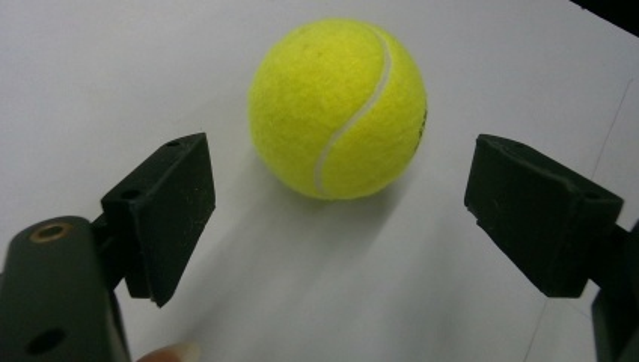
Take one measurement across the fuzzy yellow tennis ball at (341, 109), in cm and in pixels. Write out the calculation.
Physical size ~ 6.0 cm
Edge pixels: (247, 109), (425, 109)
Size in the image = 425 - 247 = 178 px
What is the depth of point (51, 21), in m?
0.164
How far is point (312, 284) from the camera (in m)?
0.125
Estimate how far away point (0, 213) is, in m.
0.117
